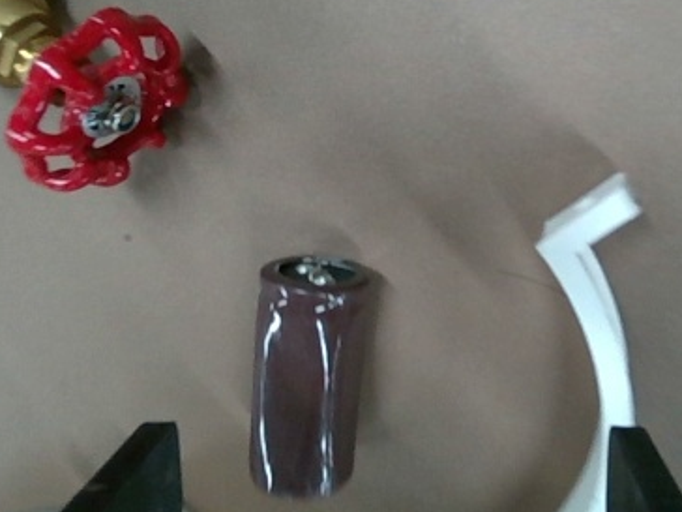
- Would turning the camera left swing it away from or toward the white C-shaped clip? Format: JSON
- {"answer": "away from"}
- Pulling the white C-shaped clip toward the side edge of the photo it's farthest from: left or right? Format: JSON
- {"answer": "left"}
